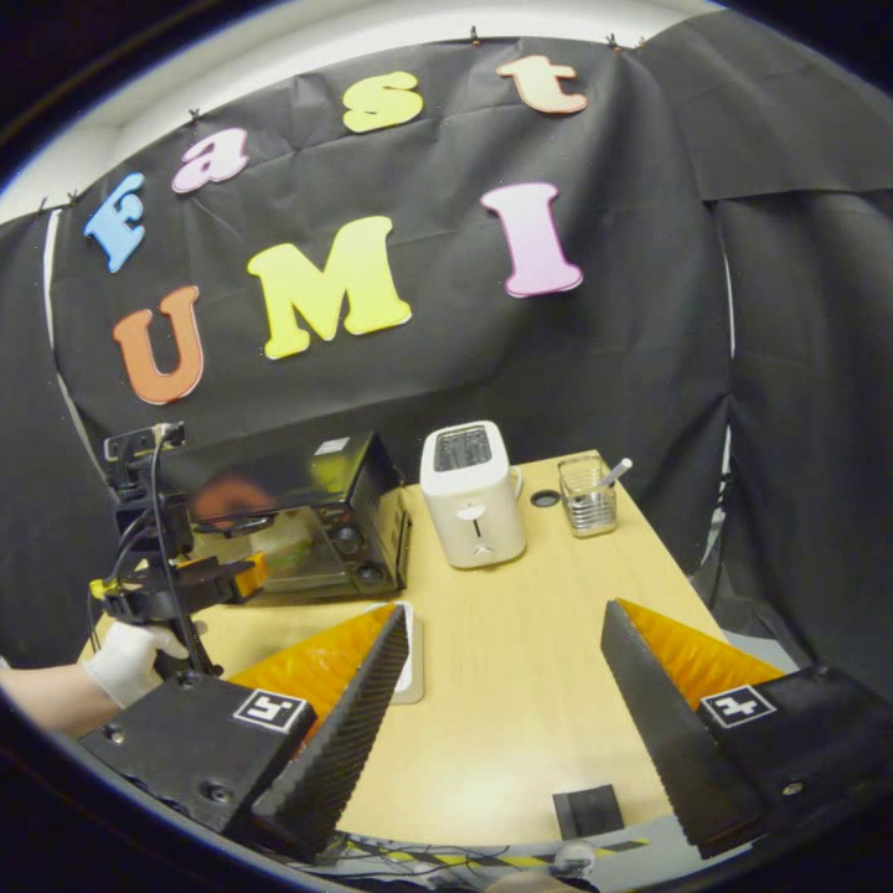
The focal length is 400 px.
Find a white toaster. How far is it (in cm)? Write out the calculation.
Pixel: (469, 488)
Opposite edges: (427, 505), (520, 484)
Apparent size = √((520 − 427)² + (505 − 484)²) = 95 px
Real size ≈ 12.0 cm
Distance = focal length × real size ÷ apparent size = 400 × 12.0 ÷ 95 = 50.5 cm
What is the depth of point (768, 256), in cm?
53.4
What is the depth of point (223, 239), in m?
0.66
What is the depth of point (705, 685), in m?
0.08
